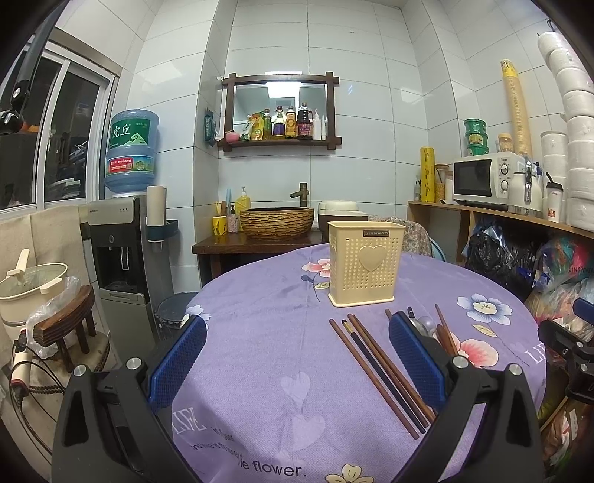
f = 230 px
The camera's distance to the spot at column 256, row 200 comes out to 56 in.
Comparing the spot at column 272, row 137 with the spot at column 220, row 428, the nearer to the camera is the spot at column 220, row 428.
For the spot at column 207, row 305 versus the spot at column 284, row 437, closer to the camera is the spot at column 284, row 437.
